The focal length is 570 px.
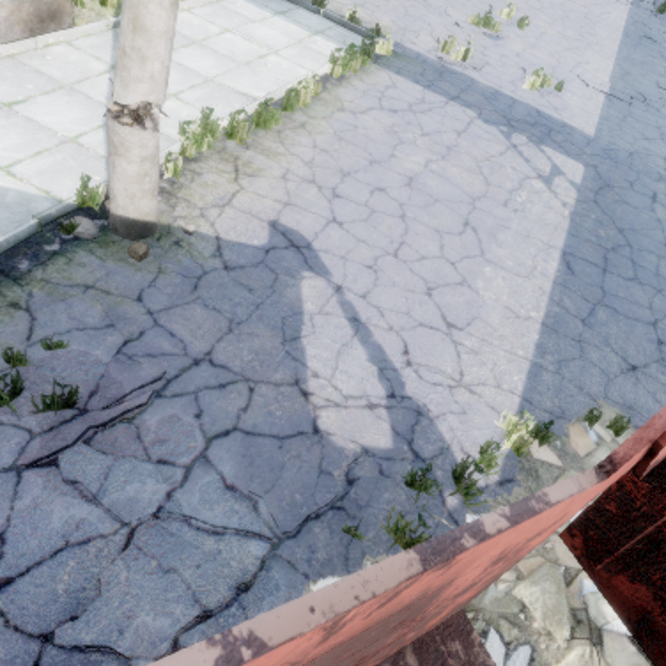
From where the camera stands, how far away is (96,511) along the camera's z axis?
471cm

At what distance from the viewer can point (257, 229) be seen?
7343mm

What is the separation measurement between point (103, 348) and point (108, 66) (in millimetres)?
5752

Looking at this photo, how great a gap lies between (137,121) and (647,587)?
588 cm

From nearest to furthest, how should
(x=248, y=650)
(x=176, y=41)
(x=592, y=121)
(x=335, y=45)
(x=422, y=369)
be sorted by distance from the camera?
1. (x=248, y=650)
2. (x=422, y=369)
3. (x=176, y=41)
4. (x=335, y=45)
5. (x=592, y=121)

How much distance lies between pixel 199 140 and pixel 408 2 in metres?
11.0

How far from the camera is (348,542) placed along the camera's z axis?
490 centimetres

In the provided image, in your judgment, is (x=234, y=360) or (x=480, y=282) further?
(x=480, y=282)

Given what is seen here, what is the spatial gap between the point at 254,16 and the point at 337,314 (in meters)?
8.65

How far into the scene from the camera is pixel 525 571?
4.57m

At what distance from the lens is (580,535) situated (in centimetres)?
348

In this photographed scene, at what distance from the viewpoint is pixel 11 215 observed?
259 inches

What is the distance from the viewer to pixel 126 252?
21.6ft

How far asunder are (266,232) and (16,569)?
4.36 metres

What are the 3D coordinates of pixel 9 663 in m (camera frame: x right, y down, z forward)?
(-1.97, 2.04, 4.02)

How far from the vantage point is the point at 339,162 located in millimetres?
8884

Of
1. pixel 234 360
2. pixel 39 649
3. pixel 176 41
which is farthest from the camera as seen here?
pixel 176 41

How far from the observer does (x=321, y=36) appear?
12.2 m

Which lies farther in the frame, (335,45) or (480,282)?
(335,45)

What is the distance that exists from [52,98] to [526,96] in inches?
398

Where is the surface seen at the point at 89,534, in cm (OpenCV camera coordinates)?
(-175, 146, 459)

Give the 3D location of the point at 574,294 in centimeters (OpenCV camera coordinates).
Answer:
(360, -57, 796)
